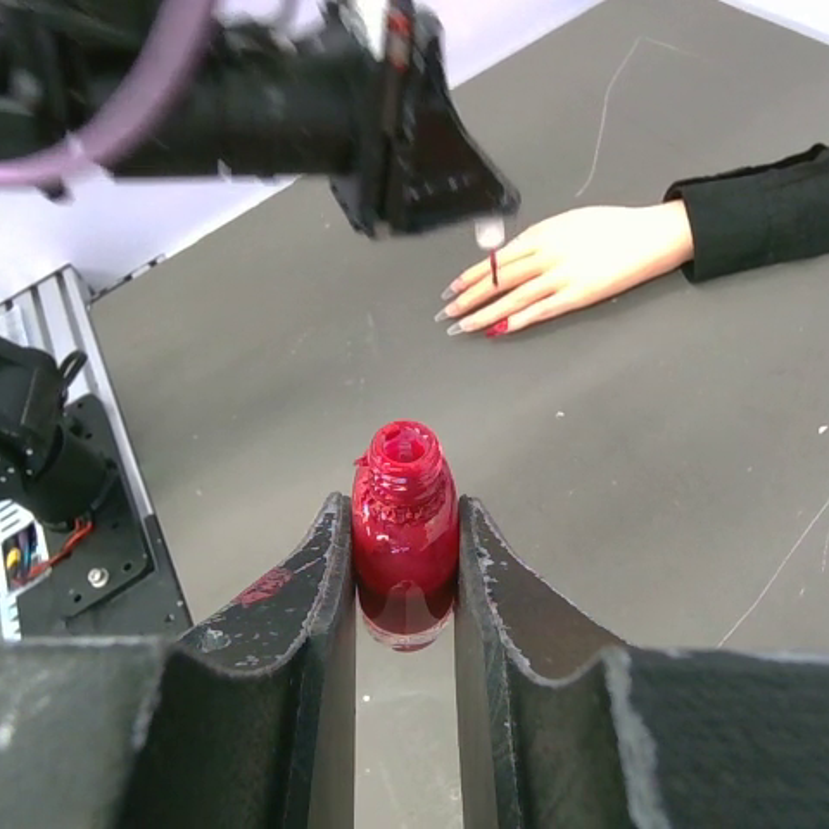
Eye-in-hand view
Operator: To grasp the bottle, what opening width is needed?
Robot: approximately 1.9cm
